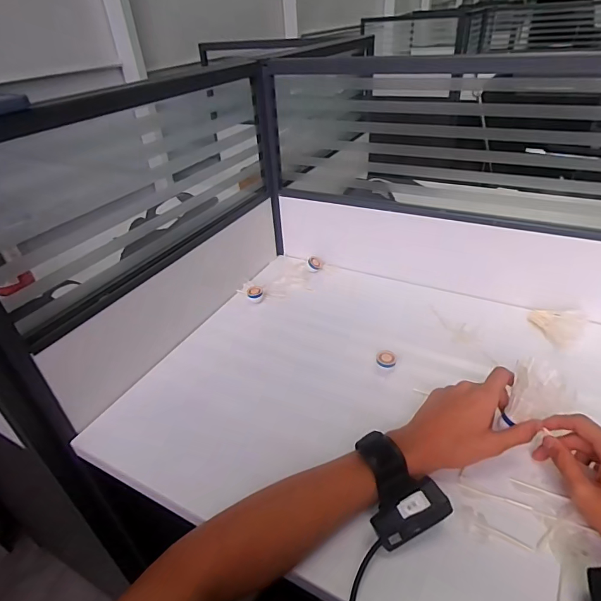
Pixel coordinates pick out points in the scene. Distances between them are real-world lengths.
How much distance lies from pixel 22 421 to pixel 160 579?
0.926ft

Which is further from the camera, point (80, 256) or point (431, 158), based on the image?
point (431, 158)

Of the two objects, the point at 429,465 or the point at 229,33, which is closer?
the point at 429,465

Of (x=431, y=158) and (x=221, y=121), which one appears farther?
(x=221, y=121)

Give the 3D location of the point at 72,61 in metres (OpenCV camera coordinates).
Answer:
(-0.520, -0.544, 0.941)

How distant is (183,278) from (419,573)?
0.461 meters

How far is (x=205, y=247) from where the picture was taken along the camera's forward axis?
2.103 ft

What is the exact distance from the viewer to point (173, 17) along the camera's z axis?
1116mm

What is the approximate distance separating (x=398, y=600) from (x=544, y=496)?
0.589 ft

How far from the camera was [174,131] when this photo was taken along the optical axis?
3.964 feet

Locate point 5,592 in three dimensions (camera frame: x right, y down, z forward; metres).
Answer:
(-0.785, 0.777, 1.098)

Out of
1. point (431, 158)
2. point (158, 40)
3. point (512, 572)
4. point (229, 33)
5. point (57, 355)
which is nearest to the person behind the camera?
point (512, 572)

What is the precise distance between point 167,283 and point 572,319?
58.6 centimetres

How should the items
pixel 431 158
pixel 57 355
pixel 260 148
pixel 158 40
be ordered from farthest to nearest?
pixel 158 40, pixel 431 158, pixel 260 148, pixel 57 355

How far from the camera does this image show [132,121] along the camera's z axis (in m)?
1.121

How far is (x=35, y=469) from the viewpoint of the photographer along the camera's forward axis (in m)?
1.216

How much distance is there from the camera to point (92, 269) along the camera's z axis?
50.6 cm

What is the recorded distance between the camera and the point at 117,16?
1047 millimetres

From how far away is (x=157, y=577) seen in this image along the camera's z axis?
317 millimetres

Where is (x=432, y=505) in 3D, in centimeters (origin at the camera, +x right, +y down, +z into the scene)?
(11.8, 18.2, 36.8)

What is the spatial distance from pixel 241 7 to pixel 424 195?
0.896 metres

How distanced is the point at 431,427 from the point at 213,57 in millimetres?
1238

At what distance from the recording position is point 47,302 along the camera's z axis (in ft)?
1.511
